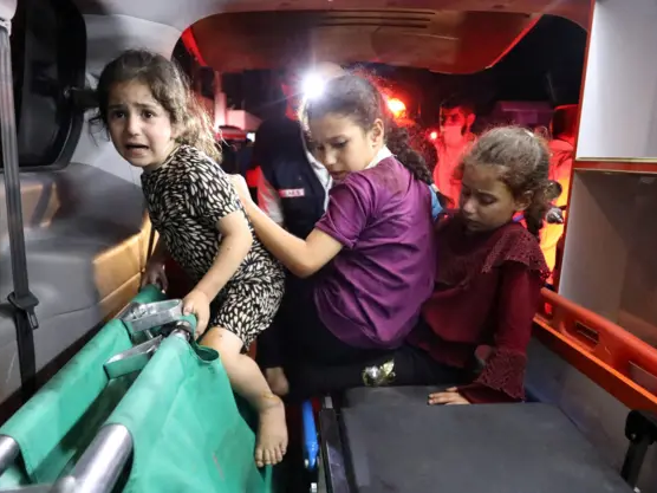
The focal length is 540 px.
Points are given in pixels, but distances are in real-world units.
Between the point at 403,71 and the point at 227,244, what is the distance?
1.50 meters

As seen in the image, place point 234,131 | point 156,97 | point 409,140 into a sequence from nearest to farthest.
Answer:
point 156,97 → point 409,140 → point 234,131

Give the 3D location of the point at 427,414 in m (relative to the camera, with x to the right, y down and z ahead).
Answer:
(0.17, 0.29, 0.92)

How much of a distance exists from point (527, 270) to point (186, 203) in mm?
688

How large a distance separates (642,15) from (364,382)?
3.48 ft

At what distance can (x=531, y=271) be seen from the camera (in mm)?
1075

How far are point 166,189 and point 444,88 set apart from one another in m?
1.66

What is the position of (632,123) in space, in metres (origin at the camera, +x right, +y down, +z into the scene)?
(0.74, -0.30, 1.32)

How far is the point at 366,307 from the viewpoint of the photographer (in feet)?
3.74

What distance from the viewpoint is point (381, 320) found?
1144 millimetres

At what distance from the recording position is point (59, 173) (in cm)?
130

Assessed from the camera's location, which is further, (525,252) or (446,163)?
(446,163)

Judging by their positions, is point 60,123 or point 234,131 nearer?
point 60,123

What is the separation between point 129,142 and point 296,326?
0.56m

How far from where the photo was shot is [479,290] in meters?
1.14

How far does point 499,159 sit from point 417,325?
1.37 feet

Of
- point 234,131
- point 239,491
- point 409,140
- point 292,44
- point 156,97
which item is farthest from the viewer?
point 234,131

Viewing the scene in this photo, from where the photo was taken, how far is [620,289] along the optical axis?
4.77 ft

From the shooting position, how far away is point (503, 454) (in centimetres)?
81

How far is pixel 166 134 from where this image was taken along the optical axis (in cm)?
108

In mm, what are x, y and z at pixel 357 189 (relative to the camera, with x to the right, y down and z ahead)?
(57, -113, 1066)

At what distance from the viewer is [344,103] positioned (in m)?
1.11

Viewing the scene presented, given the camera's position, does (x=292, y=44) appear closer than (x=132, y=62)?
No
